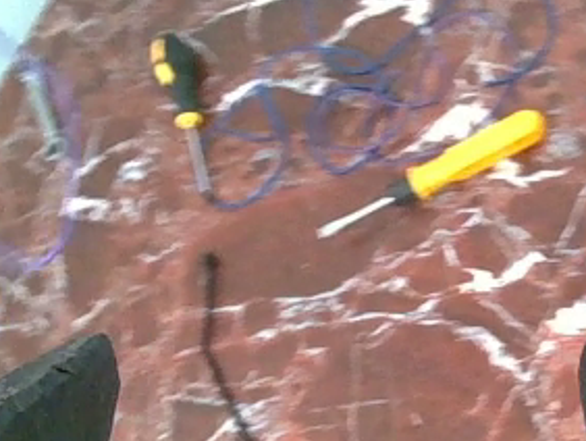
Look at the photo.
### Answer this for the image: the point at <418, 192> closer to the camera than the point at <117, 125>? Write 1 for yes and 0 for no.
1

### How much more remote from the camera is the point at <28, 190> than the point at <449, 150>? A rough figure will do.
23 centimeters

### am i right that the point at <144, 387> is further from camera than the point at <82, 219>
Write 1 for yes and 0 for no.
0

